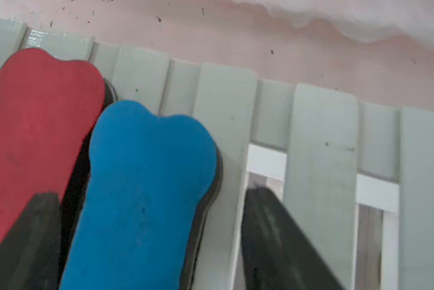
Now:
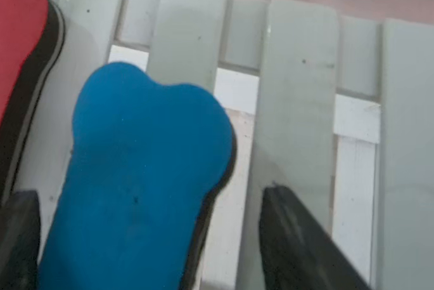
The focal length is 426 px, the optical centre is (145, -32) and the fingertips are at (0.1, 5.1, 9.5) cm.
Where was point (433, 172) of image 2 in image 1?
out of view
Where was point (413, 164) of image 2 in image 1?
[429, 246]
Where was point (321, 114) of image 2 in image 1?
[343, 194]
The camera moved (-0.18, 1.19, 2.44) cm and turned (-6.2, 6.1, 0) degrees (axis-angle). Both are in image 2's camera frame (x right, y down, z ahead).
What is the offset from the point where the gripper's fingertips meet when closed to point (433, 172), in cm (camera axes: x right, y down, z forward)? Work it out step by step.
Match in image 1: out of view, so can't triangulate
Estimated depth ≈ 10.3 cm
Right of the camera ≈ 7.0 cm
Down from the camera ≈ 4.6 cm
Offset = (right, down, depth) - fingertips = (7.0, 4.6, 10.3) - (0.1, 5.1, 9.5) = (6.9, -0.5, 0.8) cm
Would closing now pinch that exact spot? no
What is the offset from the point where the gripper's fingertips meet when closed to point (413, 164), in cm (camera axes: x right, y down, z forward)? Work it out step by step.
Match in image 1: (429, 246)
Lens distortion: small
Corrected for the turn = (429, 246) rotated by (6.2, -6.1, 0) degrees = (354, 171)
Shift in x = 354 - 413 = -59 px
Pixels from centre = 354 - 145 = 209 px
Depth = (focal length × move right - pixels from centre × move ahead) / shift = (426 × (-0.18) - 209 × 2.44) / (-59) = (-76.68 - 509.96) / (-59) = -586.64 / (-59) = 9.9 cm
Right of the camera ≈ 6.3 cm
Down from the camera ≈ 4.3 cm
Offset = (right, down, depth) - fingertips = (6.3, 4.3, 9.9) - (0.1, 5.1, 9.5) = (6.2, -0.8, 0.4) cm
Would closing now pinch that exact spot? no
